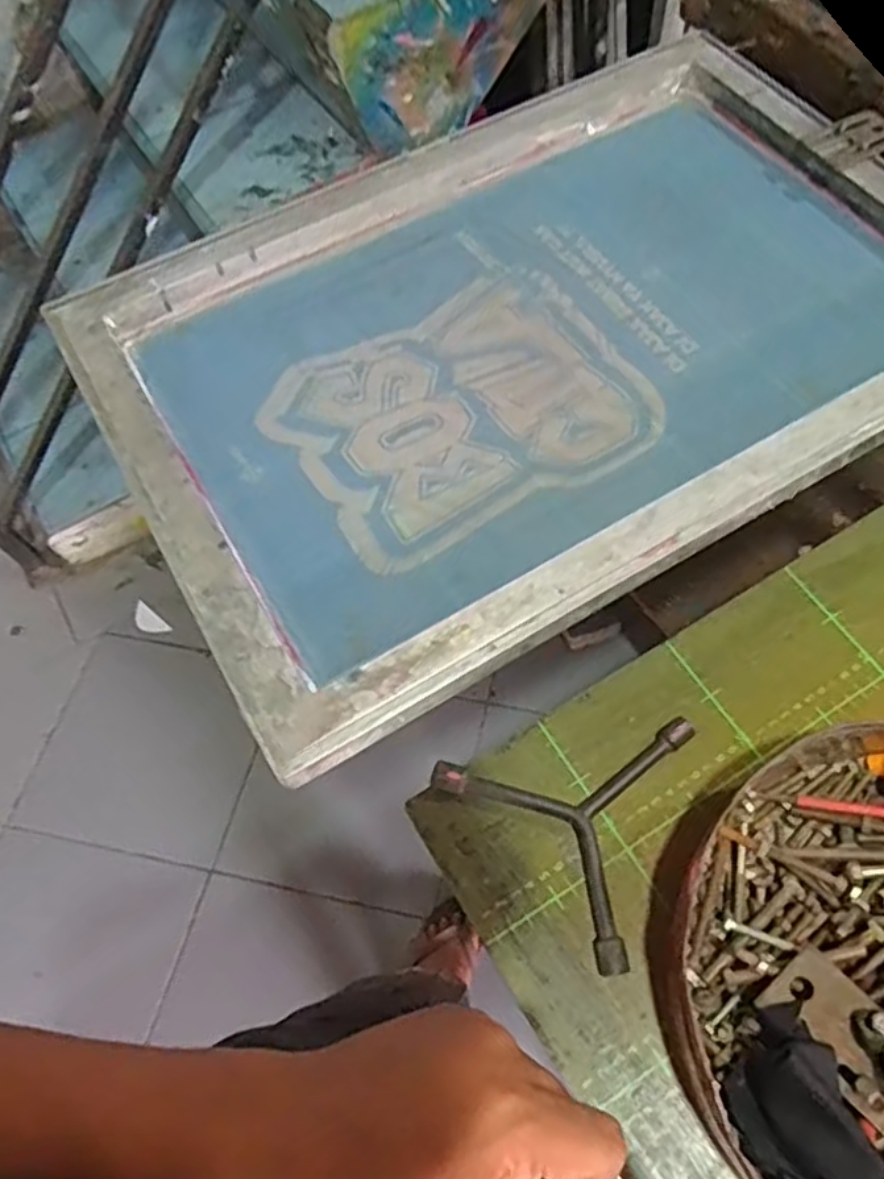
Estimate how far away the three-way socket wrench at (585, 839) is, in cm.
48.4
